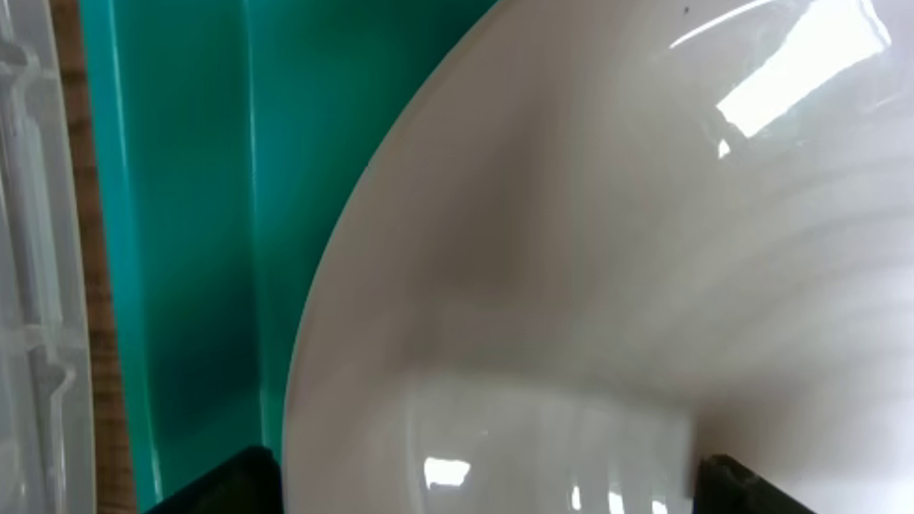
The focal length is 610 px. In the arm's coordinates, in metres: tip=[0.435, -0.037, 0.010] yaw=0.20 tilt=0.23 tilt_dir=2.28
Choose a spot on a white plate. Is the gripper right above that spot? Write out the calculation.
White plate: pixel (709, 236)
Spot straight below the gripper: (485, 465)
Offset right in the image ≈ 0.032 m
Offset up in the image ≈ 0.039 m
Image right, in the arm's axes = (cos(yaw), sin(yaw)) = (cos(0.20), sin(0.20)) = (0.980, 0.199)
Image up, in the arm's axes = (-sin(yaw), cos(yaw)) = (-0.199, 0.980)
Move = offset right × image right + offset up × image up = 0.032 × (0.980, 0.199) + 0.039 × (-0.199, 0.980) = (0.024, 0.045) m
Target = tip + move = (0.435, -0.037) + (0.024, 0.045) = (0.459, 0.008) m
Distance to move = √(0.024² + 0.045²) = 0.051 m
Lined up (within 0.02 m)? 0.051 ≥ 0.02, so no
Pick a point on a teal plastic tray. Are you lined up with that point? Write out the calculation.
Teal plastic tray: pixel (273, 30)
Spot straight below the gripper: (485, 465)
Offset right in the image ≈ -0.034 m
Offset up in the image ≈ 0.068 m
Image right, in the arm's axes = (cos(yaw), sin(yaw)) = (cos(0.20), sin(0.20)) = (0.980, 0.199)
Image up, in the arm's axes = (-sin(yaw), cos(yaw)) = (-0.199, 0.980)
Move = offset right × image right + offset up × image up = -0.034 × (0.980, 0.199) + 0.068 × (-0.199, 0.980) = (-0.047, 0.060) m
Target = tip + move = (0.435, -0.037) + (-0.047, 0.060) = (0.388, 0.023) m
Distance to move = √((-0.047)² + 0.060²) = 0.076 m
Lined up (within 0.02 m)? 0.076 ≥ 0.02, so no
